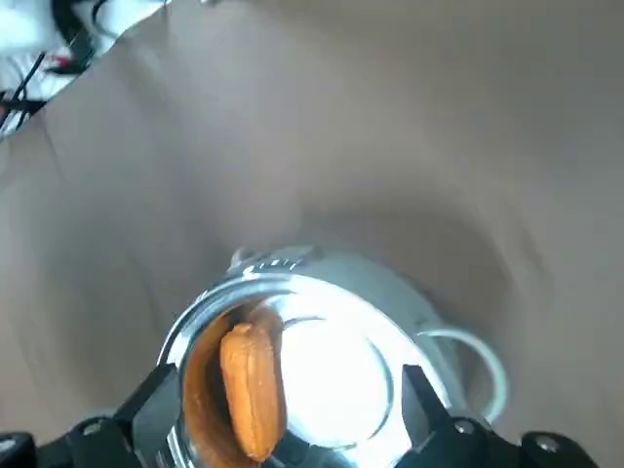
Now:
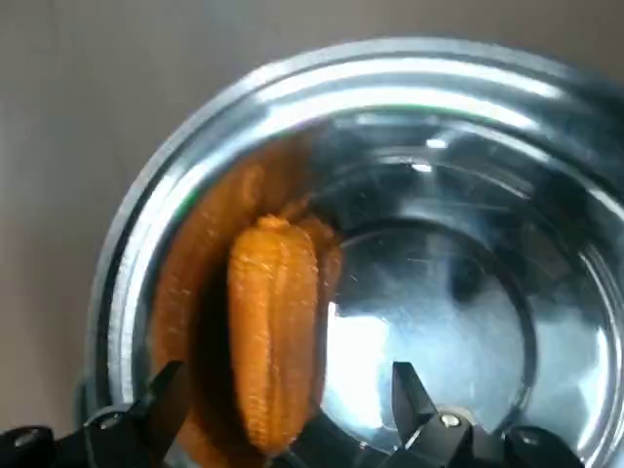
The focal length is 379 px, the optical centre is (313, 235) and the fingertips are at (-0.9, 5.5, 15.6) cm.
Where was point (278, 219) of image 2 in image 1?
[245, 325]
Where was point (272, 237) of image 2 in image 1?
[242, 339]
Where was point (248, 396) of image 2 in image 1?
[242, 429]
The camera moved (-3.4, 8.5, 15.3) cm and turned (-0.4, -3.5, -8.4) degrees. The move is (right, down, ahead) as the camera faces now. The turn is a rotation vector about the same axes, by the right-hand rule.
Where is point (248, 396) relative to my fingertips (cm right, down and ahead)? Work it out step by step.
Match in image 1: (242, 429)
Lens distortion: small, but the parallax is too slight for a reliable depth
Depth by eye: about 19.5 cm
Right of the camera = (x - centre x) * depth / focal length = (248 - 313) * 19.5 / 379 = -3.3 cm
Down from the camera = (y - centre y) * depth / focal length = (396 - 235) * 19.5 / 379 = 8.3 cm
Offset = (right, down, depth) - fingertips = (-3.3, 8.3, 19.5) - (-0.9, 5.5, 15.6) = (-2.4, 2.8, 3.9) cm
Between the fingers? no
